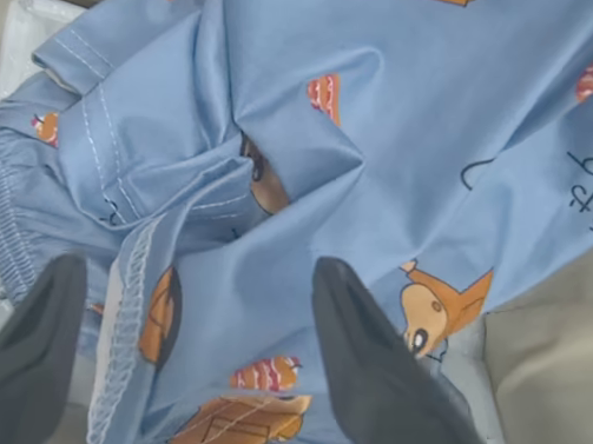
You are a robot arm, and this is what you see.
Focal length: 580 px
How far does the camera sit from point (x=573, y=389)? No need to be exact. Answer: about 227 mm
Estimate the distance from the camera to point (x=222, y=370). No need to be exact. Answer: about 176 mm
closer one? point (x=511, y=331) / point (x=125, y=373) Answer: point (x=125, y=373)
Estimate the camera's range to point (x=333, y=98). No need to be exact. Answer: about 170 mm
Quick one: point (x=356, y=237) or point (x=409, y=416), which is farther out from the camera? Answer: point (x=356, y=237)
